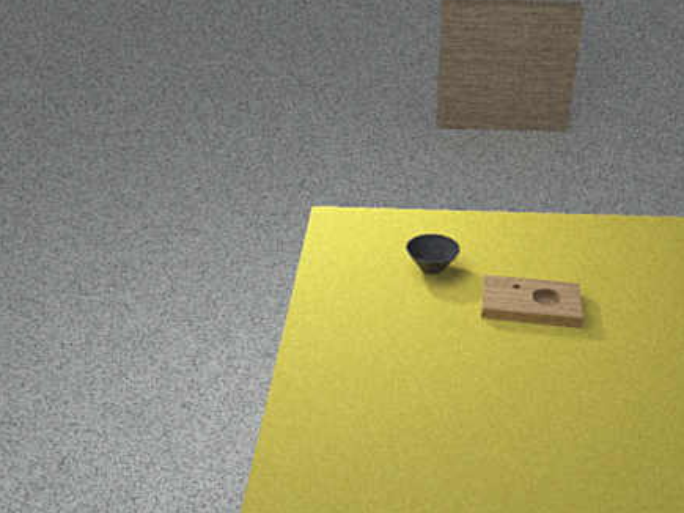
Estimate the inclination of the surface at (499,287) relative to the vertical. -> 90°
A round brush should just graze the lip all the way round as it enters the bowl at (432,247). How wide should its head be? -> 7.6 cm
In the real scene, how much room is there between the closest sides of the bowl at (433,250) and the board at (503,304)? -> 4.7 cm
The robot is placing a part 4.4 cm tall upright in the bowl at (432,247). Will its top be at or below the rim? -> nope
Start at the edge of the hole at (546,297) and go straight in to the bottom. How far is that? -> 1.5 cm
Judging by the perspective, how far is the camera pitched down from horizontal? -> 33°
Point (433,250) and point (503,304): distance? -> 16.3 cm
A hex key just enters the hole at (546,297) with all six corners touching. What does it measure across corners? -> 4.1 cm
